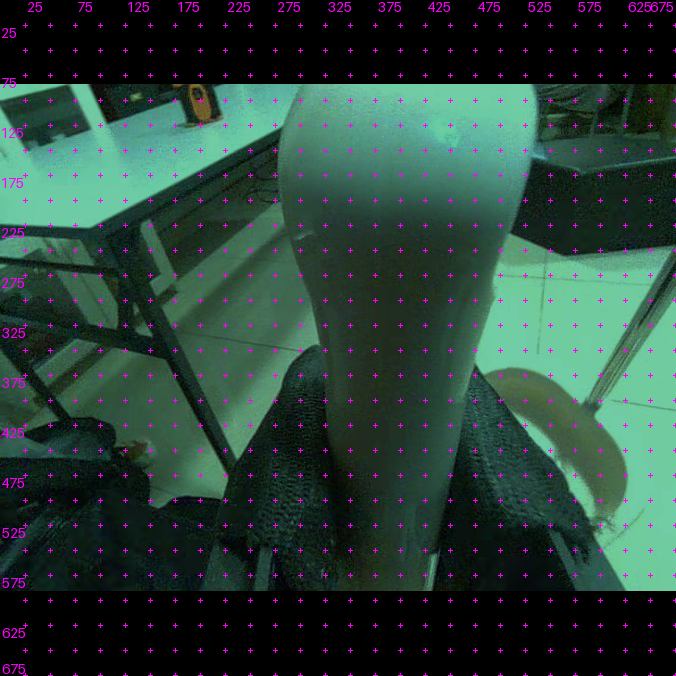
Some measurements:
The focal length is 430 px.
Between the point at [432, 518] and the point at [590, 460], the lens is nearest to the point at [432, 518].
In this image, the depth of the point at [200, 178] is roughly 580 millimetres.
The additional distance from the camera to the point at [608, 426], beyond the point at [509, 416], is 404 millimetres.
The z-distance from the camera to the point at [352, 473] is 61 millimetres.
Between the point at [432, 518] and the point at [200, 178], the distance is 606 millimetres.
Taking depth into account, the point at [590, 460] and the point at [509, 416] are 521 millimetres apart.
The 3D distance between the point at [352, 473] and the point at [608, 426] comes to 508 millimetres.
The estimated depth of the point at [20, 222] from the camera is 510 millimetres.
